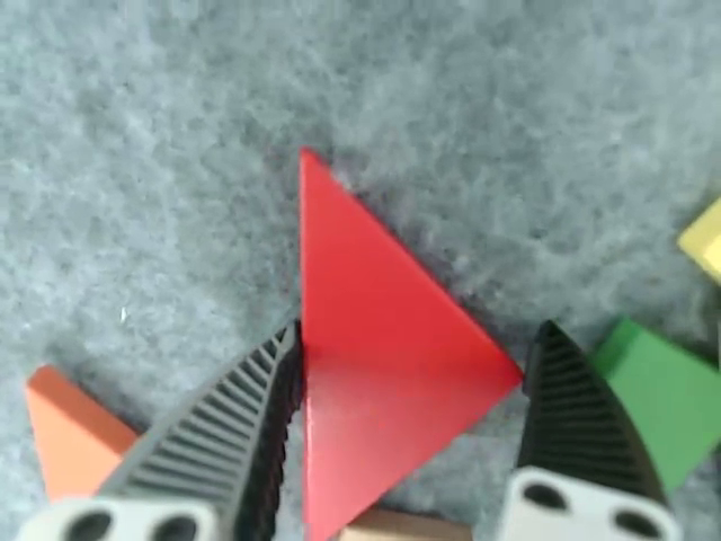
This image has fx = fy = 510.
Question: Give the depth of the red triangle located at (383, 361) relative to the camera. Write numbers in words.
Answer: Eleven centimetres

Question: Depth-wise, which is further back, the surface at (305, 496) or the surface at (331, 227)?
Answer: The surface at (305, 496)

Question: Tell me how much more distant the surface at (432, 484) is than the surface at (623, 513). Write numbers in words.
Answer: Six centimetres

Question: What's the z-distance of the surface at (478, 349) from the camera? Write numbers in words.
Answer: Eleven centimetres

Question: Compute the depth of the surface at (540, 111) in camera coordinates. Write numbers in words.
Answer: Ten centimetres

Question: The surface at (477, 480) — depth? Write numbers in words.
Answer: Thirteen centimetres

Question: The red triangle located at (383, 361) to the surface at (540, 111), how far? Write numbers in words.
Answer: Six centimetres

